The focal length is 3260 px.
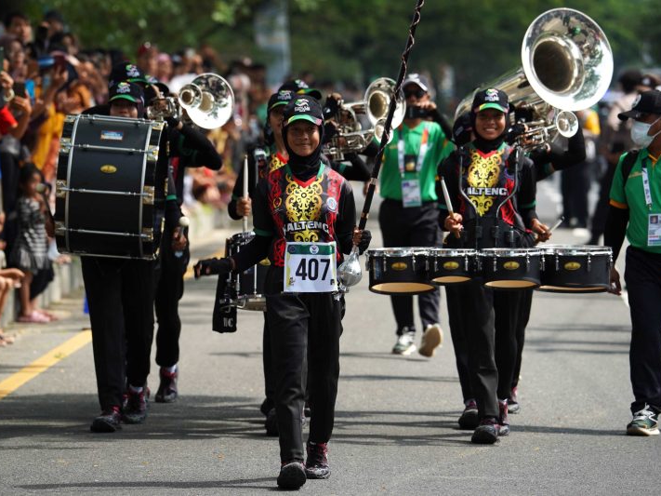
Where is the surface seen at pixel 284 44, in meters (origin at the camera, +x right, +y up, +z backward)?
(-0.97, 4.33, -69.31)

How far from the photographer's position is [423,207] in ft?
81.0

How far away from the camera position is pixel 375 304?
3139 centimetres

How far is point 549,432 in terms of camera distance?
18953 millimetres

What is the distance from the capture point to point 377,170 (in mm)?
17062

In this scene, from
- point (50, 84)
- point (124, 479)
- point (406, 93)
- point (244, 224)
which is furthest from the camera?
point (50, 84)

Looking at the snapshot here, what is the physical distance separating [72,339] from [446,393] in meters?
5.37

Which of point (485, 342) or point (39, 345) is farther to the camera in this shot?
point (39, 345)

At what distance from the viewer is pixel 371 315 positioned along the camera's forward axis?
29.7m

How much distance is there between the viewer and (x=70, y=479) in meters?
16.1

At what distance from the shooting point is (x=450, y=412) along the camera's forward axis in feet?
66.7

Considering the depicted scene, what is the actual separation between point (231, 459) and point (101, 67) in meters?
21.1

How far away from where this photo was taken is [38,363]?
23.9 meters

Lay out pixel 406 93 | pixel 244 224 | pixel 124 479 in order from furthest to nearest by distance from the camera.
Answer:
pixel 406 93
pixel 244 224
pixel 124 479

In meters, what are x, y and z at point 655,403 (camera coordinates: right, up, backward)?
(1.89, -0.90, -18.97)

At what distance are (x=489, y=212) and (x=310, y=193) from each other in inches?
103

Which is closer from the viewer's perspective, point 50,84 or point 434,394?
point 434,394

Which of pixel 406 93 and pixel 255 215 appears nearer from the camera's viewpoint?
pixel 255 215

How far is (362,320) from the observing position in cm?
2916

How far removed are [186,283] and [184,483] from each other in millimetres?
19581

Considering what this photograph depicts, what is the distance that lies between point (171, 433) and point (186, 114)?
239cm

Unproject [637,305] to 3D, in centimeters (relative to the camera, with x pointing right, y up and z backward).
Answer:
(180, -34, -1916)

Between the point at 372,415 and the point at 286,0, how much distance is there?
1853 inches
